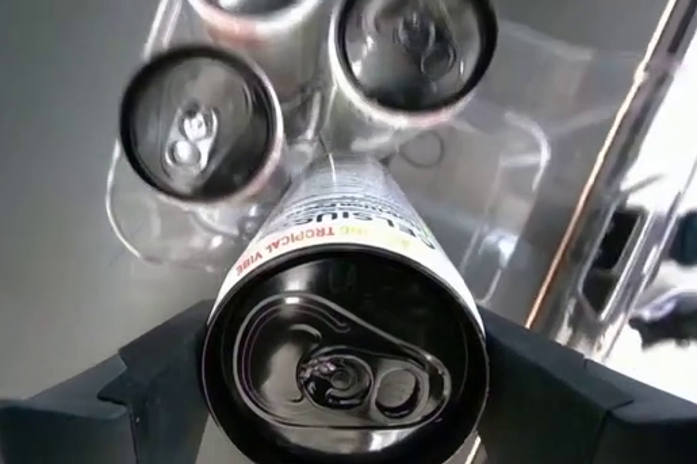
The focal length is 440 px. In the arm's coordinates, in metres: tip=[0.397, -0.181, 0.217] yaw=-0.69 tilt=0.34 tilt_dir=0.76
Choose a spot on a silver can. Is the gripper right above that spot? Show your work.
Silver can: pixel (202, 127)
Spot straight below the gripper: (335, 323)
Offset right in the image ≈ -0.040 m
Offset up in the image ≈ 0.060 m
Image right, in the arm's axes = (cos(yaw), sin(yaw)) = (cos(-0.69), sin(-0.69)) = (0.771, -0.637)
Image up, in the arm's axes = (-sin(yaw), cos(yaw)) = (0.637, 0.771)
Move = offset right × image right + offset up × image up = -0.040 × (0.771, -0.637) + 0.060 × (0.637, 0.771) = (0.007, 0.072) m
Goal = tip + move = (0.397, -0.181) + (0.007, 0.072) = (0.404, -0.109) m
Distance to move = √(0.007² + 0.072²) = 0.072 m
Lined up (within 0.02 m)? 0.072 ≥ 0.02, so no
